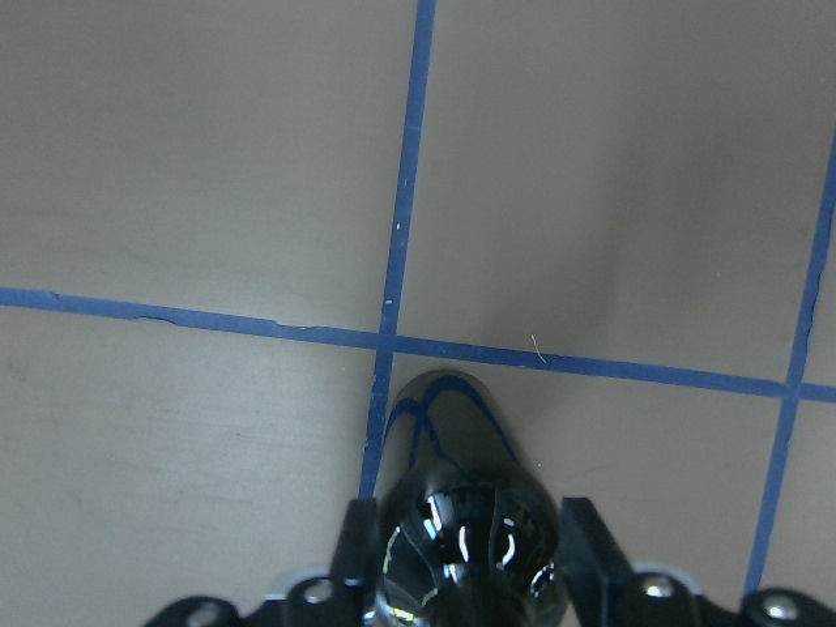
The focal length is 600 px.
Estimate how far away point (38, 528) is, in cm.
36.0
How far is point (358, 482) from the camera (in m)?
0.359
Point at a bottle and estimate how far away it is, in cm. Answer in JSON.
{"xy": [468, 521], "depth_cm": 18.7}
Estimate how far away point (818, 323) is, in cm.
35.3
